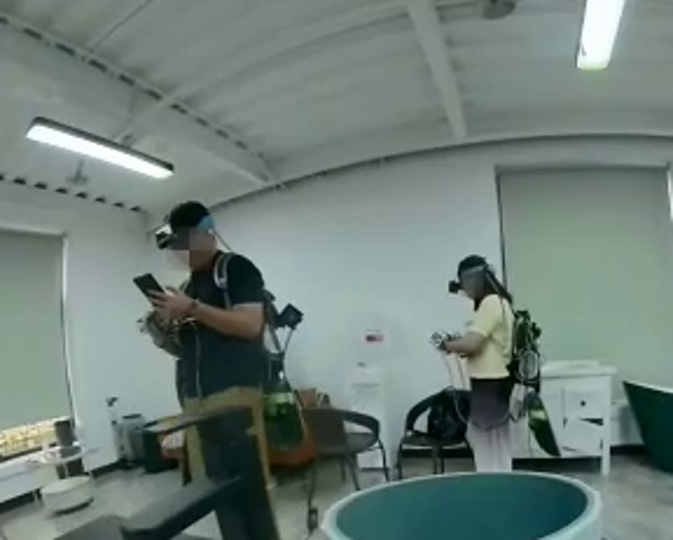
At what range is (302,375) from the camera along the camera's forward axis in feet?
10.97

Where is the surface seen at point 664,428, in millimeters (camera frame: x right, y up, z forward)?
(2110, -910, 1485)

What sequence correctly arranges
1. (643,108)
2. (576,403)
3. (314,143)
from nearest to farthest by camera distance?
(576,403) → (643,108) → (314,143)

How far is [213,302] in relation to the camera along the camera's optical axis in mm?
1395

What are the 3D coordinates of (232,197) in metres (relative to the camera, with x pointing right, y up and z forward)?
(-1.090, 0.772, 4.072)

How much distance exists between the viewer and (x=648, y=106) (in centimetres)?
229.1

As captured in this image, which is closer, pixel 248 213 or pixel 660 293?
pixel 660 293

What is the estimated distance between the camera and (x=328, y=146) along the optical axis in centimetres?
357.6

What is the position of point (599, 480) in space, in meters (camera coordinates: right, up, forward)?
(1.688, -1.319, 1.600)

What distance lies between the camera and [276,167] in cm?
381.4

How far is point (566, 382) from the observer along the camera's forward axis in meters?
1.95

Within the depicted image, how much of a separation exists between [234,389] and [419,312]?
196.0 centimetres

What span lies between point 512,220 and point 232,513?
3144mm

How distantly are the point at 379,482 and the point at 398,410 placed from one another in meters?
0.67

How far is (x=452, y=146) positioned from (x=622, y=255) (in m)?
1.79

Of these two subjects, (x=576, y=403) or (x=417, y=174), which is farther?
(x=417, y=174)

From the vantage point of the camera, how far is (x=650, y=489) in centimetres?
129.9

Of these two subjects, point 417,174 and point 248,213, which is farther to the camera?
point 248,213

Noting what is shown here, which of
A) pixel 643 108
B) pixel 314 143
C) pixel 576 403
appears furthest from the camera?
pixel 314 143

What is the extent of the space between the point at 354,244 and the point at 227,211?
1603 millimetres

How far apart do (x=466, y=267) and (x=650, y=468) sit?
2025 millimetres

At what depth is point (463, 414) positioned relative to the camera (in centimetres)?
202.7

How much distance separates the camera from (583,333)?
245.1cm
